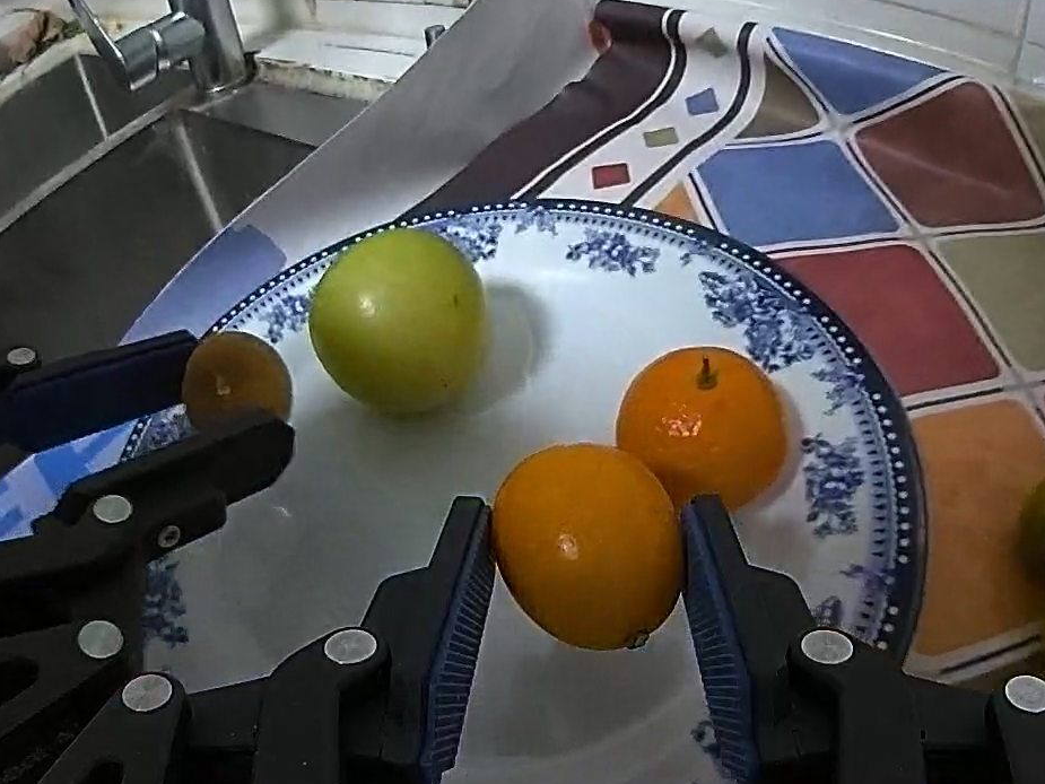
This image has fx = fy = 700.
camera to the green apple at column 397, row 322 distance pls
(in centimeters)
16.8 centimeters
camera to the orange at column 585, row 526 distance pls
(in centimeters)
10.4 centimeters
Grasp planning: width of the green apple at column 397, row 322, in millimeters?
47 millimeters
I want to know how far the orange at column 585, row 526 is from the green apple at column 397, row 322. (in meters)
0.085 meters
